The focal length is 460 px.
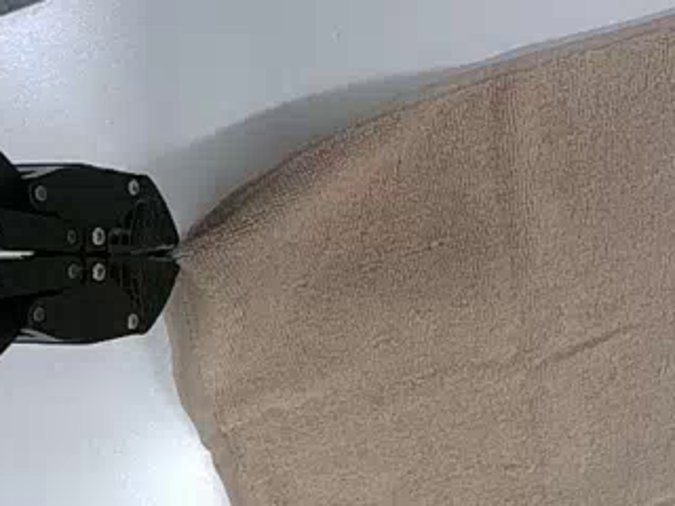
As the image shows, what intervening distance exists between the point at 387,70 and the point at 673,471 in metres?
0.356

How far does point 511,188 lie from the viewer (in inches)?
10.61

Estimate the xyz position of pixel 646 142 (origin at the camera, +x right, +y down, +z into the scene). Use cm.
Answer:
(18.8, -6.8, 27.9)

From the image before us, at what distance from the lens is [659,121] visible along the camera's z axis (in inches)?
10.89

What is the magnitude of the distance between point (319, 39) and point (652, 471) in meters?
0.380

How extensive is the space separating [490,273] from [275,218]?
0.450ft

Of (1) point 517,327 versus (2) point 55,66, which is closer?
(2) point 55,66

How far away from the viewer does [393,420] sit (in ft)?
0.993

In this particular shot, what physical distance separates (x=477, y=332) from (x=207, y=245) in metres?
0.174

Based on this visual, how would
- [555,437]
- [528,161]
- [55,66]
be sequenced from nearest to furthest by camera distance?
[55,66]
[528,161]
[555,437]

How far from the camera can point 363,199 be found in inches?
10.34

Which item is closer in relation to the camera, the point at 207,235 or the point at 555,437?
the point at 207,235

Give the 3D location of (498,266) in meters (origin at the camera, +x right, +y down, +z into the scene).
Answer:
(0.100, 0.008, 0.284)

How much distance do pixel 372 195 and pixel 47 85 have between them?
0.589 ft

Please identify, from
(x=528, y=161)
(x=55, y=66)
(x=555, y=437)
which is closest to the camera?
(x=55, y=66)

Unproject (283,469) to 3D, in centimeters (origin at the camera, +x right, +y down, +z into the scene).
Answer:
(-3.5, 14.2, 30.0)

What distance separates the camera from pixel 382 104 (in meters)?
0.259

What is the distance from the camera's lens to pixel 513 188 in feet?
0.884

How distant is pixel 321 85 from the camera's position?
251 millimetres

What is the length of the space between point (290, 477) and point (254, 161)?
0.206 metres

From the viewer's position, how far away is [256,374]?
0.899 ft

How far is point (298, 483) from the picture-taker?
0.303 m

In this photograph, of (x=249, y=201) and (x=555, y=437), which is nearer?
(x=249, y=201)
